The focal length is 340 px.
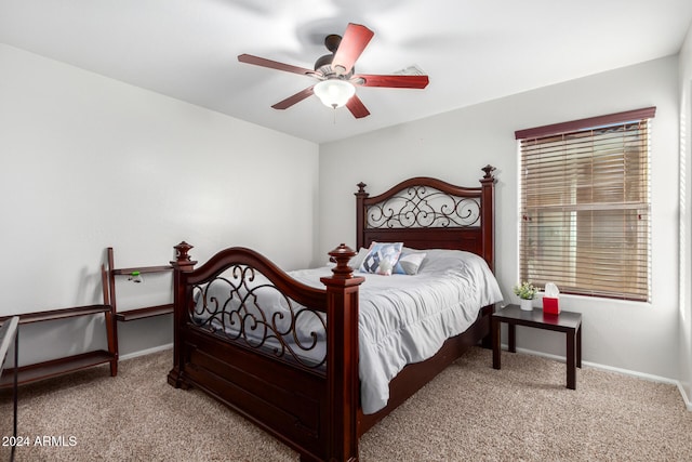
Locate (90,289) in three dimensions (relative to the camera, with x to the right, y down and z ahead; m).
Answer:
(-2.17, 0.50, 2.90)

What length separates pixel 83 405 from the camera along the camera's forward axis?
226 centimetres

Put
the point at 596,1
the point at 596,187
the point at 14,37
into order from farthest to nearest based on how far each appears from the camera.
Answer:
1. the point at 596,187
2. the point at 14,37
3. the point at 596,1

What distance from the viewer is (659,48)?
2486 mm

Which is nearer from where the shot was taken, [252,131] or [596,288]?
[596,288]

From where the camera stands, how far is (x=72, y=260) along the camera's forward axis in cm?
280

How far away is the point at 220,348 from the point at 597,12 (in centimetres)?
315

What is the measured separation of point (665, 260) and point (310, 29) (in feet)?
10.1

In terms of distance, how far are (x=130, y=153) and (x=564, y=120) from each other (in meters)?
3.93

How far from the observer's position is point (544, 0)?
197cm

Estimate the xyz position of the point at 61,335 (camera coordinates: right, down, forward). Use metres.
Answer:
(-2.28, 0.84, 2.73)

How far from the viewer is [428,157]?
12.8 ft

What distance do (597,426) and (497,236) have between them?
1783 millimetres

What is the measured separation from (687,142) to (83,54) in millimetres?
4392

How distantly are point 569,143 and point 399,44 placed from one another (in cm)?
182

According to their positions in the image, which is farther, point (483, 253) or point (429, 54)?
point (483, 253)

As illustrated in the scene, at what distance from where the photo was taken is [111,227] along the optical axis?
3008 millimetres

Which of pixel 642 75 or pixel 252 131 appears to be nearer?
pixel 642 75

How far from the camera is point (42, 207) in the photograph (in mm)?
2648

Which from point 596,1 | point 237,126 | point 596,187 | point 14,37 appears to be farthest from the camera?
point 237,126

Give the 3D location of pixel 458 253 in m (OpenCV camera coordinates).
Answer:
(1.09, 0.22, 3.28)

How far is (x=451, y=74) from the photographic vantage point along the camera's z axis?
114 inches

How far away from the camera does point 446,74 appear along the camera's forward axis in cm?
288
